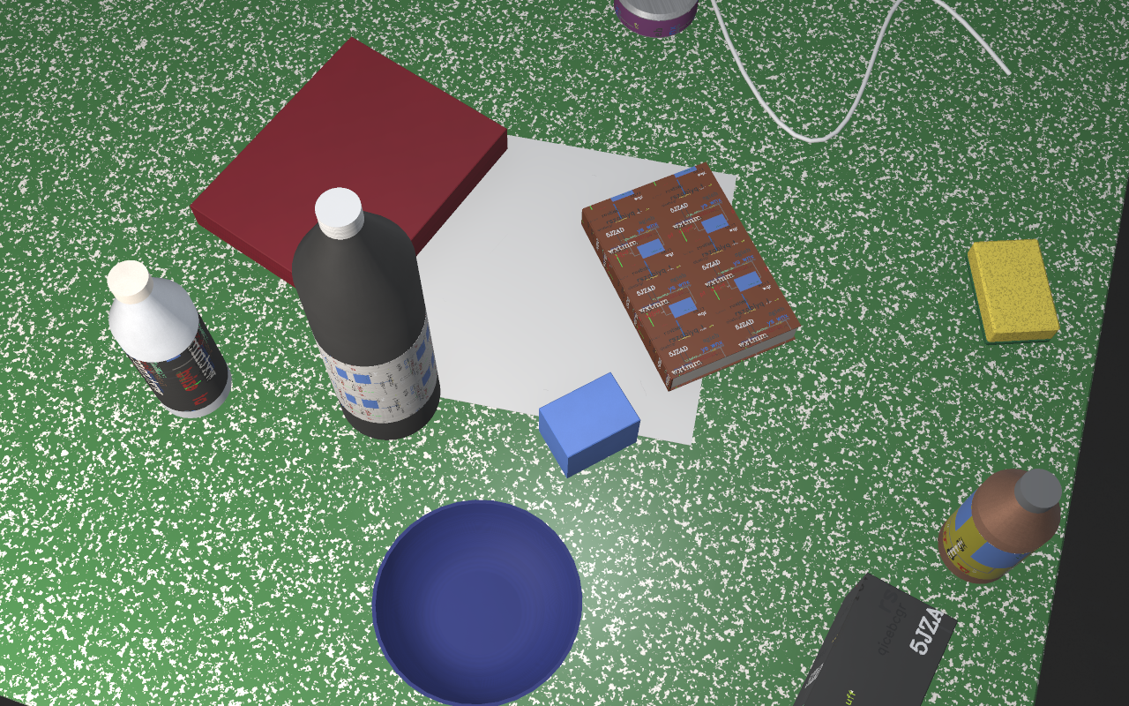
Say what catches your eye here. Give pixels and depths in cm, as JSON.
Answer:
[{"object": "bottle", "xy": [167, 341], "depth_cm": 96.9}, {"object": "box", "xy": [357, 148], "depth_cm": 117.0}]

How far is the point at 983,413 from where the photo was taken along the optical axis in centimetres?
110.8

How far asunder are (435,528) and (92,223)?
0.449 m

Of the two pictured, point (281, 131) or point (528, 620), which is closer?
point (528, 620)

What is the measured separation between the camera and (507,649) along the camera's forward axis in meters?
1.011

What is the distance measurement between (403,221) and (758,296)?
0.325 meters

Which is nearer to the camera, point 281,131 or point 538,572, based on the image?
point 538,572

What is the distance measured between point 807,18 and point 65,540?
0.859m

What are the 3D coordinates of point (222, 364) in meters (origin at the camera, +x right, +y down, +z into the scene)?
(-0.291, 0.010, 1.077)

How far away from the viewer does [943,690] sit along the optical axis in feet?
3.305

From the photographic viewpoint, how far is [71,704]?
39.05 inches

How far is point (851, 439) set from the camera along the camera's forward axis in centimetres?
109.5

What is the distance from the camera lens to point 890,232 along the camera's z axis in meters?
1.182

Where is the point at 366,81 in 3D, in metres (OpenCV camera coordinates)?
(-0.188, -0.258, 1.202)

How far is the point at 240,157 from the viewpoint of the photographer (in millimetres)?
1164

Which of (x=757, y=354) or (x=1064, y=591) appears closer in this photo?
(x=757, y=354)

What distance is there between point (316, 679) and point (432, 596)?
0.365ft

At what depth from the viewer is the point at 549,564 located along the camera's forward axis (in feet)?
3.354
